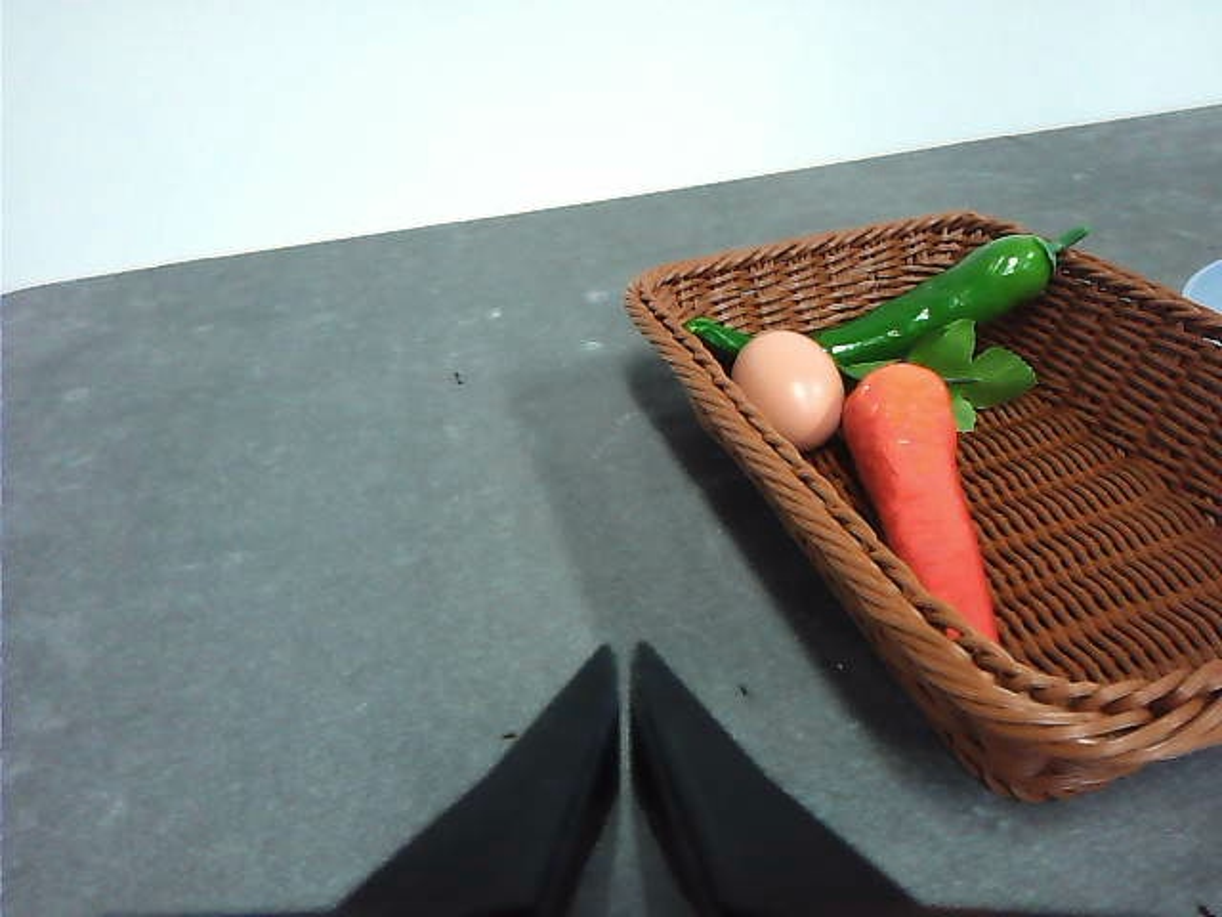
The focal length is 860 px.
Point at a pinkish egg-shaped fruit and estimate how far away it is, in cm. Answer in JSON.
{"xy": [787, 386], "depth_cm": 34.7}
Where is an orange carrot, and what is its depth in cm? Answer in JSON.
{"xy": [919, 488], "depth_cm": 29.0}
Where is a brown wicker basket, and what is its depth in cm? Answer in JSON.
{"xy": [1070, 629], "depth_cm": 27.4}
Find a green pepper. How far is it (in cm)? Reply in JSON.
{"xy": [946, 302], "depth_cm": 39.3}
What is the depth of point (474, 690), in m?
0.29
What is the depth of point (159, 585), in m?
0.35
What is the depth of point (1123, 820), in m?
0.23
